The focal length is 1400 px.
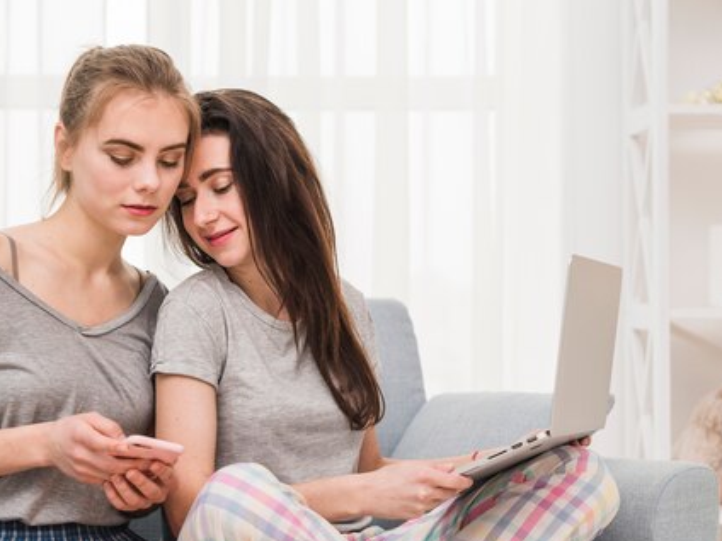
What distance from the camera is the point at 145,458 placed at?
1542 mm

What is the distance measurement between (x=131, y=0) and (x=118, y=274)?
4.69 feet

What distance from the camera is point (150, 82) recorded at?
5.74 ft

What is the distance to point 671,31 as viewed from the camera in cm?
324

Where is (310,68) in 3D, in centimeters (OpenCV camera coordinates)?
(-11, -45, 313)

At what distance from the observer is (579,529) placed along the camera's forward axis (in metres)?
1.79

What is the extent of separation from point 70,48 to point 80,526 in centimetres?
161

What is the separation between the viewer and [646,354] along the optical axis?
3.06 metres

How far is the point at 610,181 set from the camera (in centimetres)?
322

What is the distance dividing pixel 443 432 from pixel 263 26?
1.25 metres

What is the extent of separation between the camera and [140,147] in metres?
1.73

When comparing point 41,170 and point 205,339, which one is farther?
point 41,170

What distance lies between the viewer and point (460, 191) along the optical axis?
3.18 meters

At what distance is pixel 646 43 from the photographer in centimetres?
302

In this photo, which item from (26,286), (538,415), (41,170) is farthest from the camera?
(41,170)

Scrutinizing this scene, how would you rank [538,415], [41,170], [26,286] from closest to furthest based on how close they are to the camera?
[26,286], [538,415], [41,170]

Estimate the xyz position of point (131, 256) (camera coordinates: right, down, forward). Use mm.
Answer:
(-510, -32, 3112)

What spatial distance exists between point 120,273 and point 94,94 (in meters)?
0.26

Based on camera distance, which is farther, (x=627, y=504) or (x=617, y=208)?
(x=617, y=208)

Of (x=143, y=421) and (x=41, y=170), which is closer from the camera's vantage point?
(x=143, y=421)

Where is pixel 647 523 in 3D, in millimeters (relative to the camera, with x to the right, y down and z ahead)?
(386, 340, 1894)

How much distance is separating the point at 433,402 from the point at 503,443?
0.24 meters

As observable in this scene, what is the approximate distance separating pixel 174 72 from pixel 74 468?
1.78ft
